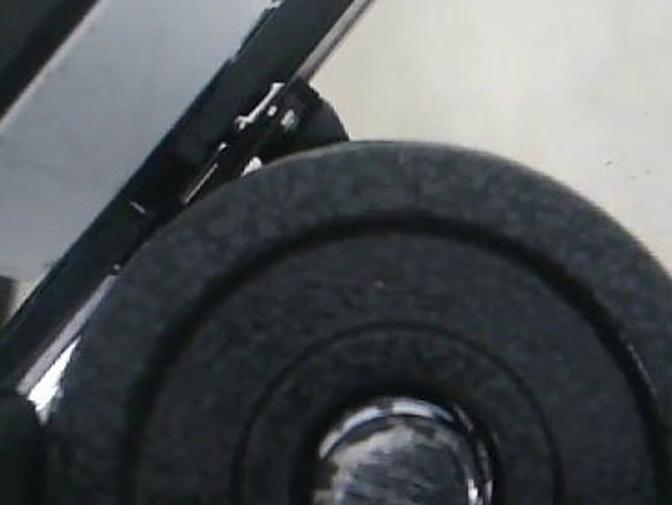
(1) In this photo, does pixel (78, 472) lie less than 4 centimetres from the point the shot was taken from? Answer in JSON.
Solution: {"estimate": false}
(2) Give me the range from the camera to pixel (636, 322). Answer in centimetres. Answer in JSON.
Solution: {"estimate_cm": 10.6}
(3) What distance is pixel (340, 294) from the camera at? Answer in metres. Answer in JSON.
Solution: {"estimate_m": 0.108}
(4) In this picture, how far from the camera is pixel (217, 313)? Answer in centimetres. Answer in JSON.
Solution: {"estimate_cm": 10.9}
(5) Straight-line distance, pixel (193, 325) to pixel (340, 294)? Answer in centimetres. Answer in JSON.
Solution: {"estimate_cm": 1.8}
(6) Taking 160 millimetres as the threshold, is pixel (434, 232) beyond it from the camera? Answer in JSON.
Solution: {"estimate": false}
